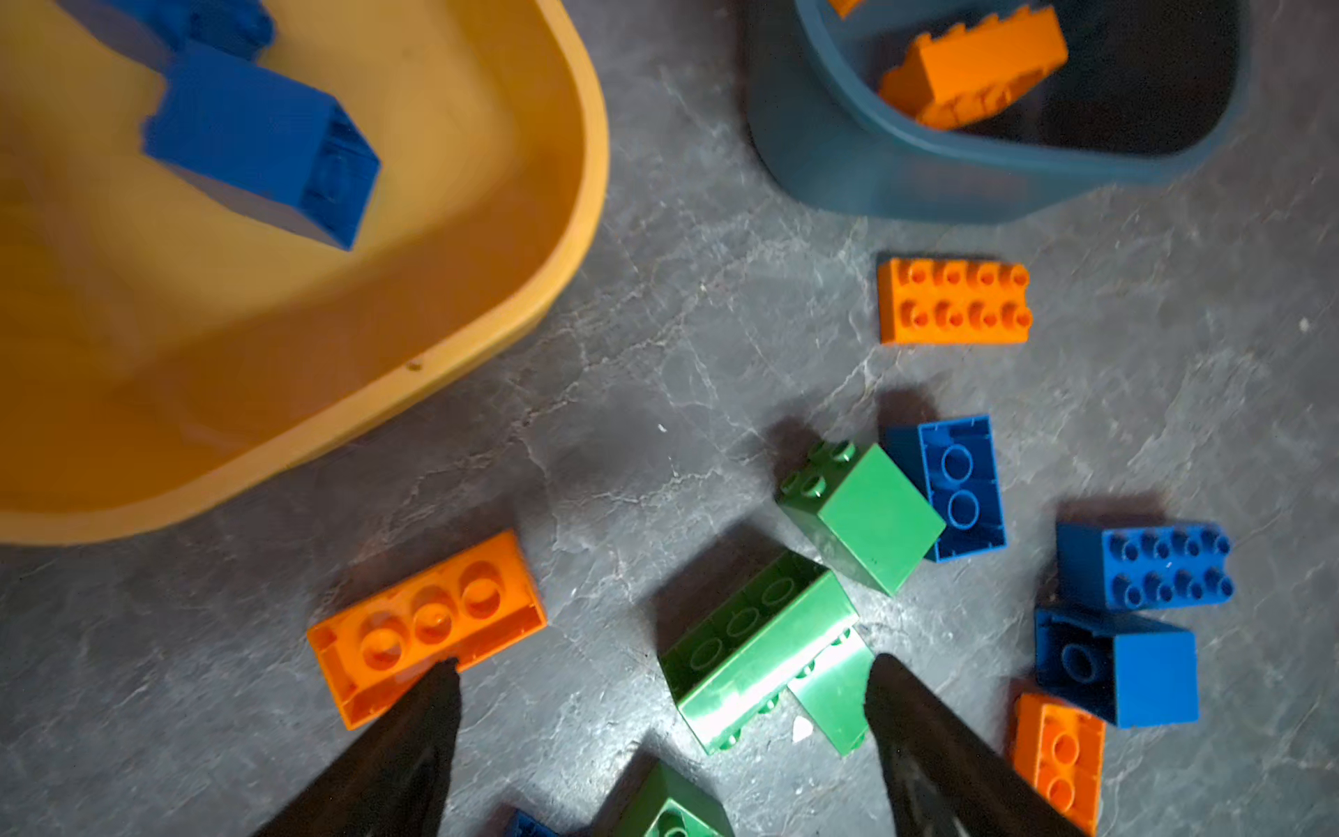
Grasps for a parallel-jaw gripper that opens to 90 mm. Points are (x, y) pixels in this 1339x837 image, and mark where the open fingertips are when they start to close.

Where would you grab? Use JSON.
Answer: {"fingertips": [[646, 704], [871, 637]]}

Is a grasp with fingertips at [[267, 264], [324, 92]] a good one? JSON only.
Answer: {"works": true}

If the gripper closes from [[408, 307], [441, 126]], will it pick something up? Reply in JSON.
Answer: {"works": false, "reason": "misses"}

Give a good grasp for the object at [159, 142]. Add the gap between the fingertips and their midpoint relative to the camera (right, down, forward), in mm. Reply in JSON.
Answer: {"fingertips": [[268, 271], [322, 87]], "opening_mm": 59, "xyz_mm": [-117, -71, 150]}

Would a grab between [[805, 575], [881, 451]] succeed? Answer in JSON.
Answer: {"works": false, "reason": "blocked"}

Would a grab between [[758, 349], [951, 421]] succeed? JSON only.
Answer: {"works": false, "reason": "misses"}

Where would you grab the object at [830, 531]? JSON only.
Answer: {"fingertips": [[805, 398], [879, 611]]}

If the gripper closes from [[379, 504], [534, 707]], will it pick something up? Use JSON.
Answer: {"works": false, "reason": "blocked"}

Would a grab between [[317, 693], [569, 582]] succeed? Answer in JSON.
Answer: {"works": true}

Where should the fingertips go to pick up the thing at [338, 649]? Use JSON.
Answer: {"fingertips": [[324, 684], [544, 541]]}

